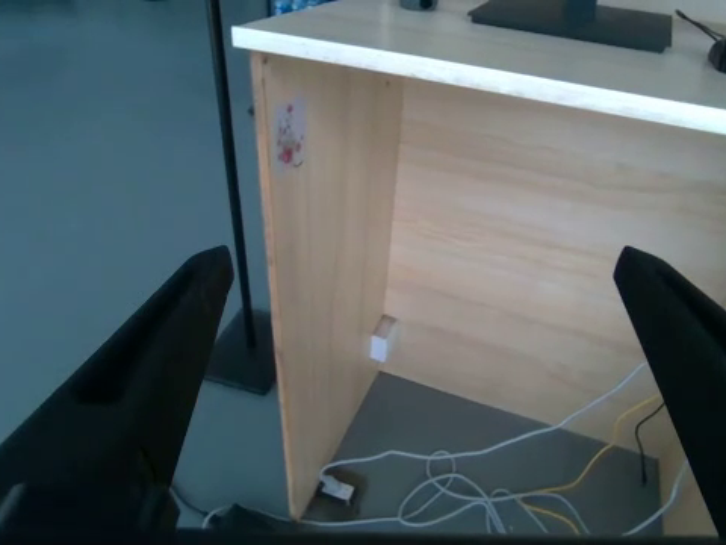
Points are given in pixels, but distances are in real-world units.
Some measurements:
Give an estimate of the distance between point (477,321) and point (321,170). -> Approximately 603 mm.
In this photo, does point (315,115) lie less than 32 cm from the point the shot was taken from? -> Nope.
